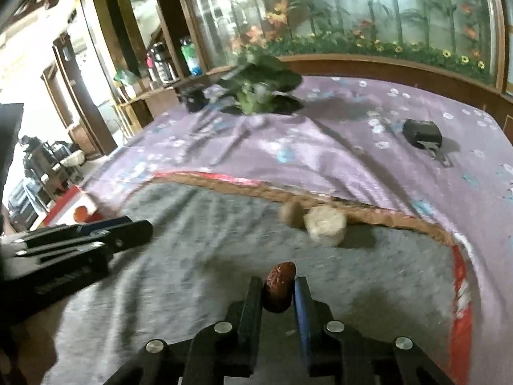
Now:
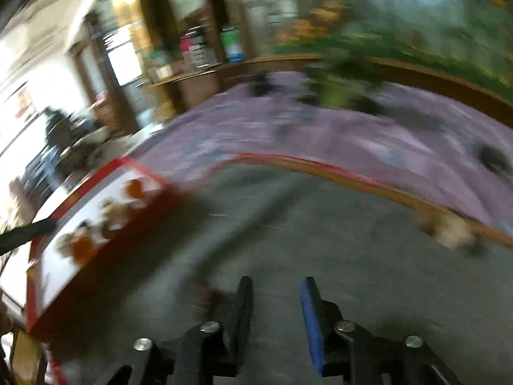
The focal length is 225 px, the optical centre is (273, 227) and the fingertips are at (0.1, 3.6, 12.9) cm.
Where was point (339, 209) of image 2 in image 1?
[210, 214]
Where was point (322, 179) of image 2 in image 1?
[204, 189]
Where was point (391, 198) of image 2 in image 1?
[262, 196]
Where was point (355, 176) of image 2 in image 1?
[235, 180]
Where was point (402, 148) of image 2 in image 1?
[298, 143]
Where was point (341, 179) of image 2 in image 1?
[221, 186]
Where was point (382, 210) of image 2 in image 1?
[247, 210]
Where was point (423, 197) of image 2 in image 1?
[299, 190]
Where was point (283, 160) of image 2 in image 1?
[182, 175]
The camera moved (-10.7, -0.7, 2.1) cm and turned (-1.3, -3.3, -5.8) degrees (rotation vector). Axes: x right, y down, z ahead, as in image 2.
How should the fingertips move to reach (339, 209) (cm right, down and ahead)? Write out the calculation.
In image 1: (210, 214)
Lens distortion: small
Without the rotation = (210, 214) rotated by (1.3, 3.3, 5.8) degrees = (226, 204)
Parallax in x = 226 - 339 = -113 px
Pixels from centre = 226 - 273 = -47 px
Depth = (focal length × move right - pixels from centre × move ahead) / parallax = (225 × (-10.7) - (-47) × 2.1) / (-113) = (-2407.5 - (-98.7)) / (-113) = -2308.8 / (-113) = 20.4 cm
Right of the camera = (x - centre x) × depth / focal length = (339 - 273) × 20.4 / 225 = 6.0 cm
Down from the camera = (y - centre y) × depth / focal length = (209 - 227) × 20.4 / 225 = -1.6 cm
Offset = (right, down, depth) - fingertips = (6.0, -1.6, 20.4) - (0.1, 3.6, 12.9) = (5.9, -5.2, 7.5) cm
Between the fingers? no
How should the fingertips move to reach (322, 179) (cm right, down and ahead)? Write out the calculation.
In image 1: (204, 189)
Lens distortion: small
Without the rotation = (204, 189) rotated by (1.3, 3.3, 5.8) degrees = (222, 178)
Parallax in x = 222 - 322 = -100 px
Pixels from centre = 222 - 273 = -51 px
Depth = (focal length × move right - pixels from centre × move ahead) / parallax = (225 × (-10.7) - (-51) × 2.1) / (-100) = (-2407.5 - (-107.1)) / (-100) = -2300.4 / (-100) = 23.0 cm
Right of the camera ≈ 5.2 cm
Down from the camera ≈ -5.1 cm
Offset = (right, down, depth) - fingertips = (5.2, -5.1, 23.0) - (0.1, 3.6, 12.9) = (5.1, -8.7, 10.1) cm
Between the fingers? no
